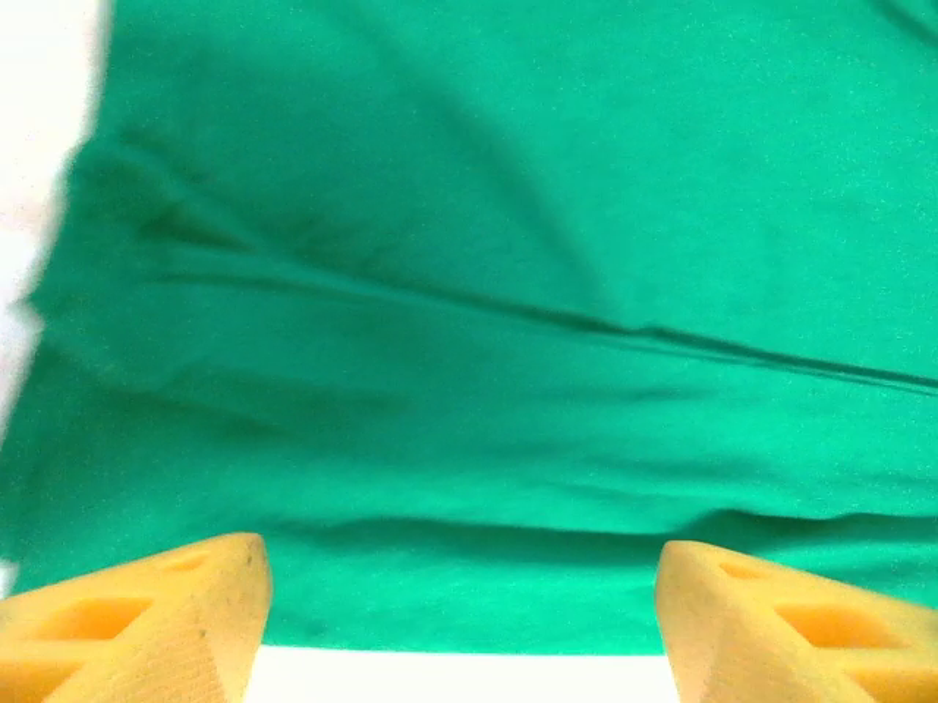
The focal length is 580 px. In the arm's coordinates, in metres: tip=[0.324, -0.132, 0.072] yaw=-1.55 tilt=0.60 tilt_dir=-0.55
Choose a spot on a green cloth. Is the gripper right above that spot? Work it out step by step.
Green cloth: at (474, 300)
Going straight down, the gripper lands at: (382, 494)
Error right in the image ≈ 0.024 m
Error up in the image ≈ 0.052 m
Image right, in the arm's axes = (cos(yaw), sin(yaw)) = (cos(-1.55), sin(-1.55)) = (0.021, -1.000)
Image up, in the arm's axes = (-sin(yaw), cos(yaw)) = (1.000, 0.021)
Move = error right × image right + error up × image up = 0.024 × (0.021, -1.000) + 0.052 × (1.000, 0.021) = (0.053, -0.023) m
Goal = tip + move = (0.324, -0.132) + (0.053, -0.023) = (0.377, -0.155) m
Length of the move = √(0.053² + (-0.023)²) = 0.058 m
Lined up (within 0.02 m)? 0.058 ≥ 0.02, so no
